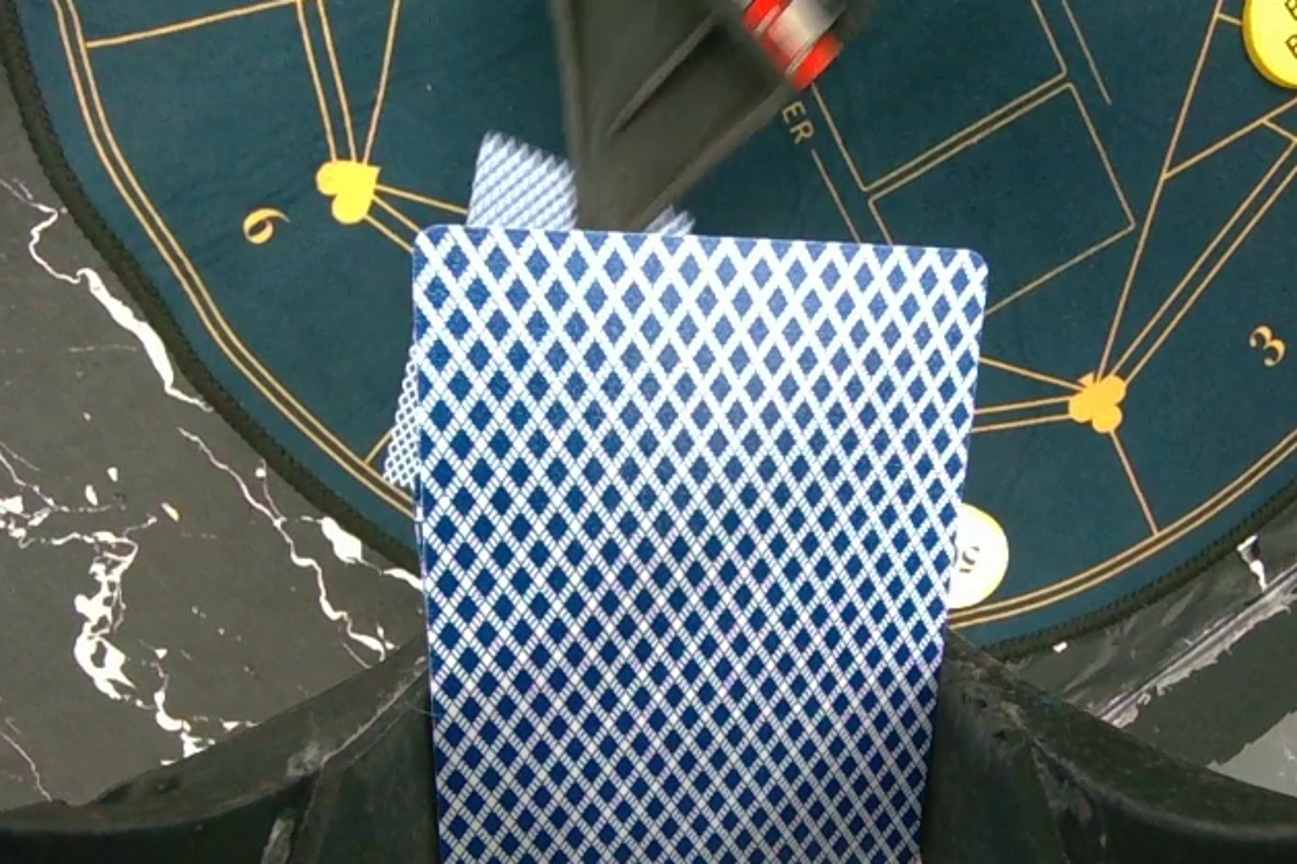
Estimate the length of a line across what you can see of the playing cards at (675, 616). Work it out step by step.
Real size ≈ 6.3 cm
Endpoints: (426, 603), (943, 631)
Apparent size = √((943 - 426)² + (631 - 603)²) = 518 px
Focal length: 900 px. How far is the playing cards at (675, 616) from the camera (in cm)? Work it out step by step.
Depth = focal length · real size / apparent size = 900 · 6.3 / 518 = 10.9 cm
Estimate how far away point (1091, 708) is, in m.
0.389
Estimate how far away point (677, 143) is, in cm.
22.6
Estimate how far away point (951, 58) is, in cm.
32.3
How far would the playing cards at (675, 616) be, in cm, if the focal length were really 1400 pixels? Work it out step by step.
Depth = focal length · real size / apparent size = 1400 · 6.3 / 518 = 17.0 cm
